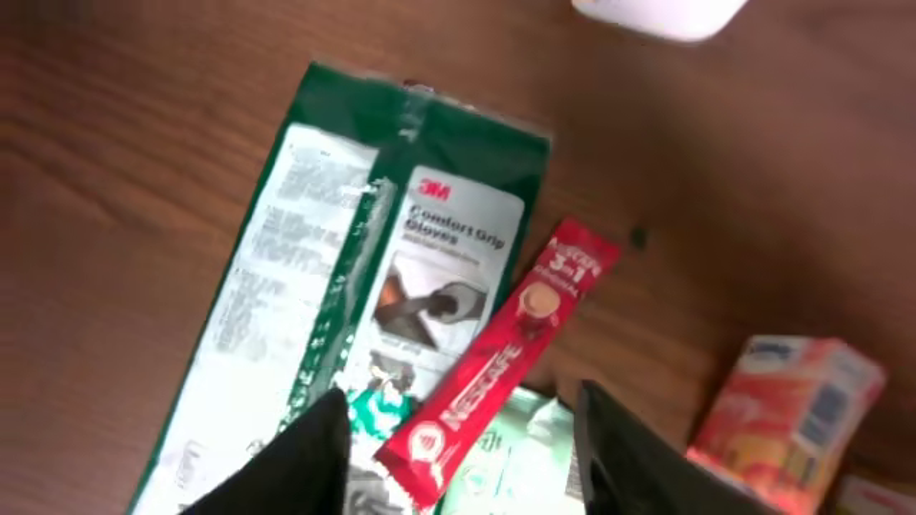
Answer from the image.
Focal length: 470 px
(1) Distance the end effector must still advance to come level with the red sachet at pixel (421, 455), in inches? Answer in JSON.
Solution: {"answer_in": 2.9}
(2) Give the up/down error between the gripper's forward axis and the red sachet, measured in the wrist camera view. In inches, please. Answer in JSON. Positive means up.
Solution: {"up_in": -3.6}
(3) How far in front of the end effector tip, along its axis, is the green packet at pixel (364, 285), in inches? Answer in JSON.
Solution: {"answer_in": 4.8}
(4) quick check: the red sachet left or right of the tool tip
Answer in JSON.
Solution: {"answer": "left"}
